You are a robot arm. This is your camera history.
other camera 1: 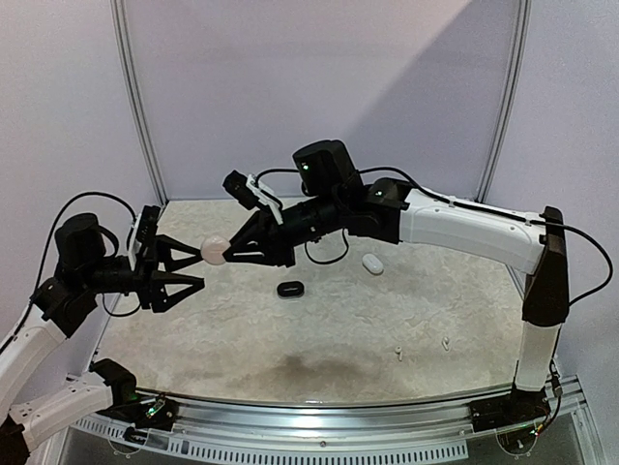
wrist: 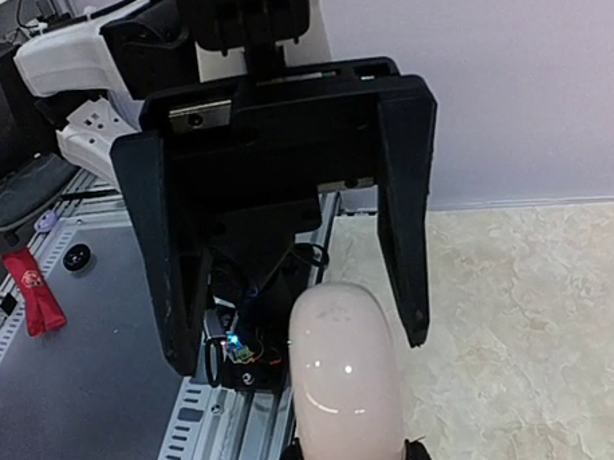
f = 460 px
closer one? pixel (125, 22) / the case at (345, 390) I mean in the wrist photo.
The case at (345, 390).
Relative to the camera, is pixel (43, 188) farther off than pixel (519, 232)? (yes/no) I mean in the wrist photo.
Yes.
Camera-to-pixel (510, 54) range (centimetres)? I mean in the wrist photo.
~45.1 centimeters.
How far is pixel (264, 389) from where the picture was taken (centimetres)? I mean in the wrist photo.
~43.9 centimeters.
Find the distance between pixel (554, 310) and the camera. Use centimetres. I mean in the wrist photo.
~41.9 centimeters.
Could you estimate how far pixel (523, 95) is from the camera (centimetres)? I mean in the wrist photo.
~48.3 centimeters.
